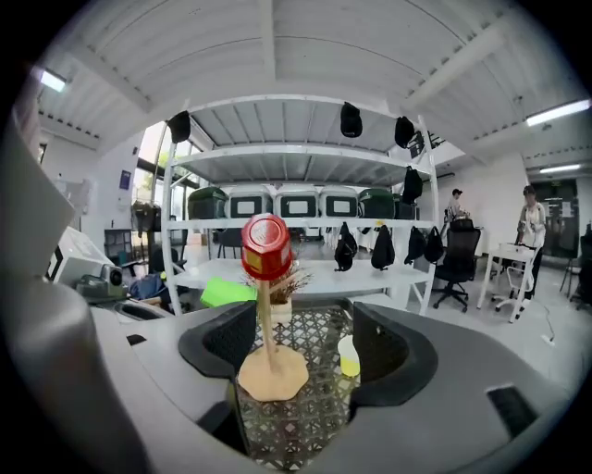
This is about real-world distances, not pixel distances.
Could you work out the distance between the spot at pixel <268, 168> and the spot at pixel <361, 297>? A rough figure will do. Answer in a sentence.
The straight-line distance between the spot at pixel <268, 168> and the spot at pixel <361, 297> is 61 inches.
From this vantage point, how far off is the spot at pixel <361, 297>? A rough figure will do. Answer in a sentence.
The depth of the spot at pixel <361, 297> is 55 inches.
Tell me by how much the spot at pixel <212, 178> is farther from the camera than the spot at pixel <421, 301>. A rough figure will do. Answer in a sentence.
The front-to-back separation from the spot at pixel <421, 301> back to the spot at pixel <212, 178> is 7 inches.
